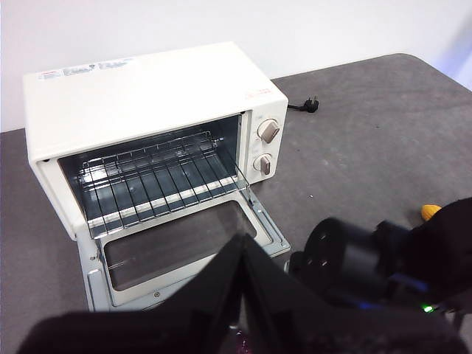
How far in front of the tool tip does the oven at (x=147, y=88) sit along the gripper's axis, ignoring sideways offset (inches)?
17in
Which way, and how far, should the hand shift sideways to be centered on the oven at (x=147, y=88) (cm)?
14cm to the left
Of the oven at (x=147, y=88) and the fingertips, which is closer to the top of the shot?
the oven at (x=147, y=88)
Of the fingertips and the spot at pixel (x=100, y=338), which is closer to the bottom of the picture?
the spot at pixel (x=100, y=338)
